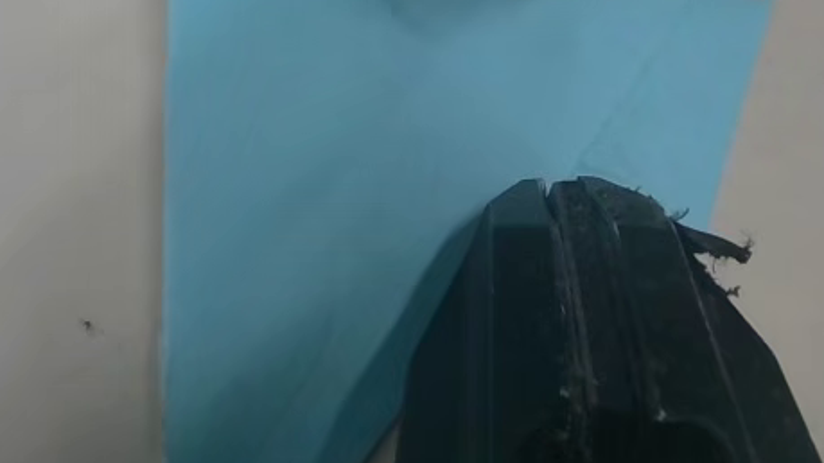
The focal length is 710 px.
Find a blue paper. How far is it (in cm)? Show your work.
Location: (424, 20)
Endpoints: (167, 140), (728, 146)
Apparent size = √((728 - 167)² + (146 - 140)²) = 561 px
Physical size ≈ 8.3 cm
Depth = focal length × physical size / apparent size = 710 × 8.3 / 561 = 10.5 cm
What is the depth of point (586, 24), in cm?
11.4
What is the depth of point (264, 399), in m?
0.075
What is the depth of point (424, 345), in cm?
6.7
